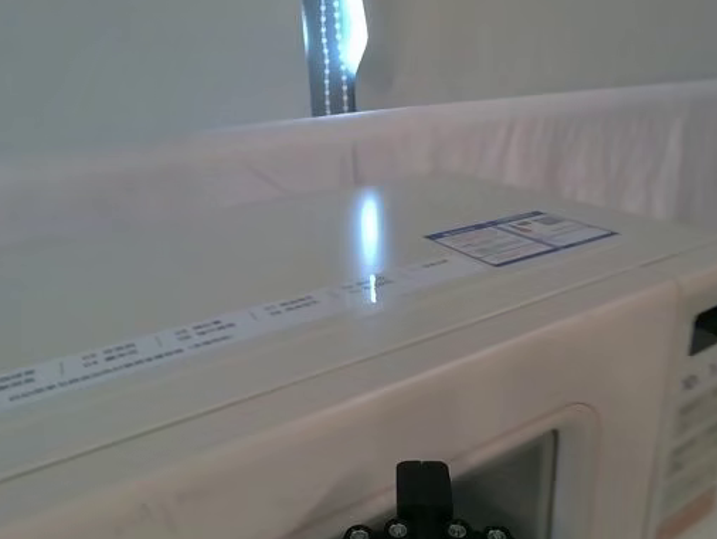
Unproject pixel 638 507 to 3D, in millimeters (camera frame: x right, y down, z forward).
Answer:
(150, 127, 289)

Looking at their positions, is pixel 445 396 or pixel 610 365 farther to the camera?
pixel 610 365

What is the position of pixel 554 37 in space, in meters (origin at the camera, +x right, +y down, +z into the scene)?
(0.324, -0.383, 0.912)

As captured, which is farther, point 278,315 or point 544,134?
point 544,134

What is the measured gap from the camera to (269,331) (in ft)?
0.74

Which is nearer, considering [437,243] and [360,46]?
[437,243]

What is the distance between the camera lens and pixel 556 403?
0.23 m

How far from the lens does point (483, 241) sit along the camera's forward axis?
0.32m

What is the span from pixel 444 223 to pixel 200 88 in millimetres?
443

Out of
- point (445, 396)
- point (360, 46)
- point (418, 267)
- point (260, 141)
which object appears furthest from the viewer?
point (360, 46)

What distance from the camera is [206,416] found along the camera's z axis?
0.17 m

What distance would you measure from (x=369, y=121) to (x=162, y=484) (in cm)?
44.4

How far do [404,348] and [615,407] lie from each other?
0.379 ft

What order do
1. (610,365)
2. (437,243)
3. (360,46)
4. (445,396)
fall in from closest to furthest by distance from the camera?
(445,396)
(610,365)
(437,243)
(360,46)

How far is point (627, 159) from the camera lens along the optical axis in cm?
72.3

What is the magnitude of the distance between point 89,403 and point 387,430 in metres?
0.10

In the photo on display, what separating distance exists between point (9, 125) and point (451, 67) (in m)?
0.57

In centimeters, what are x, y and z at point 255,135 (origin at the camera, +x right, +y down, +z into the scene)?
(-8.9, -11.7, 49.9)

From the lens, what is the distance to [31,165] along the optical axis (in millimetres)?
425

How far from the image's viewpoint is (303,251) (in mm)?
323

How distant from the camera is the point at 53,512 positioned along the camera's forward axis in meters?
0.14

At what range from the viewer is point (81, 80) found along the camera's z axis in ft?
2.03

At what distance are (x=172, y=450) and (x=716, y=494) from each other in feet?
1.10
